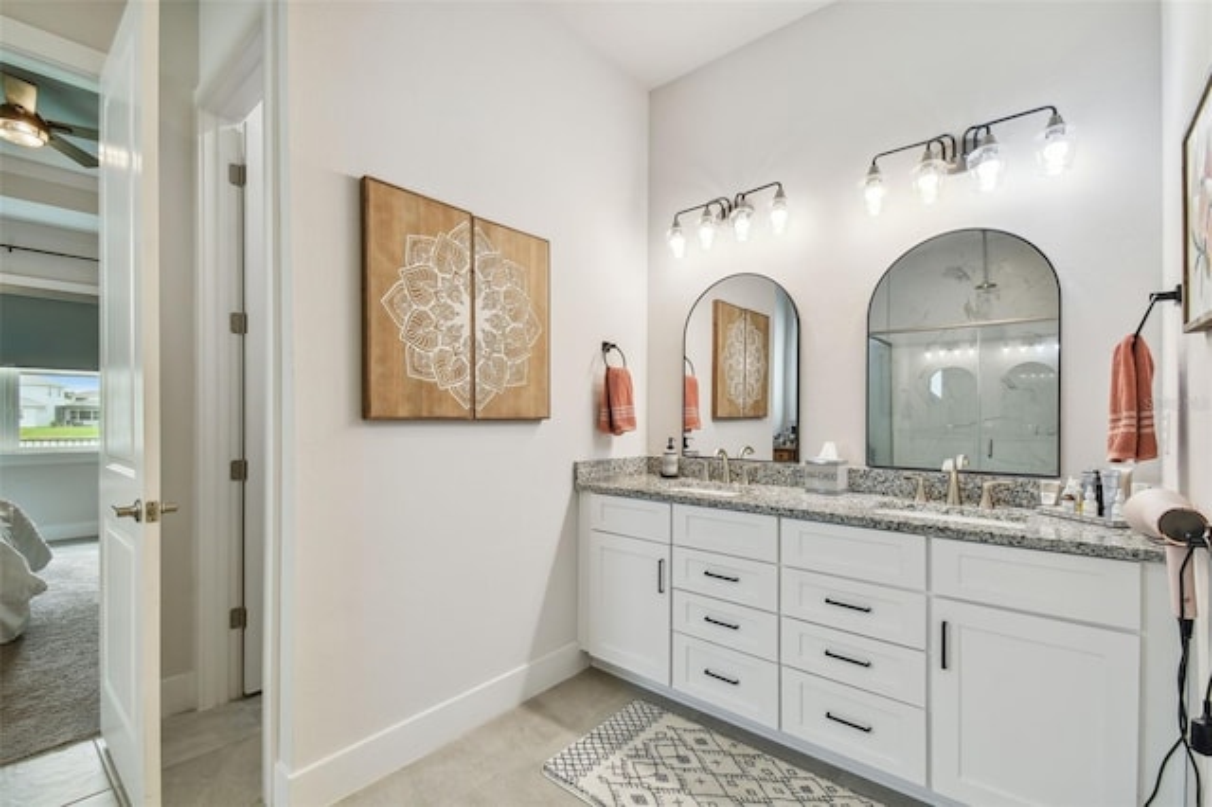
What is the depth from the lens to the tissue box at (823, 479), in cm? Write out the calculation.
Edges: (803, 477), (848, 477)
Real size across the line of sight ~ 19.0 cm
Size in pixels = 848 - 803 = 45 px
Focal length ~ 540 px
Depth = focal length * real size / size in pixels = 540 * 19.0 / 45 = 228.0 cm
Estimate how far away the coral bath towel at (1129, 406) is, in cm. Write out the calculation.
Edges: (1132, 334), (1132, 462)
Real size across the line of sight ~ 37.7 cm
Size in pixels = 462 - 334 = 128 px
Depth = focal length * real size / size in pixels = 540 * 37.7 / 128 = 159.0 cm
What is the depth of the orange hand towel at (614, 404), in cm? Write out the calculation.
Edges: (617, 366), (616, 436)
Real size across the line of sight ~ 34.5 cm
Size in pixels = sqrt((617 - 616)**2 + (436 - 366)**2) = 70 px
Depth = focal length * real size / size in pixels = 540 * 34.5 / 70 = 266.1 cm
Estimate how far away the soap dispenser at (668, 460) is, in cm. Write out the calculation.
Edges: (671, 437), (669, 478)
Real size across the line of sight ~ 21.6 cm
Size in pixels = sqrt((671 - 669)**2 + (478 - 437)**2) = 41 px
Depth = focal length * real size / size in pixels = 540 * 21.6 / 41 = 284.5 cm
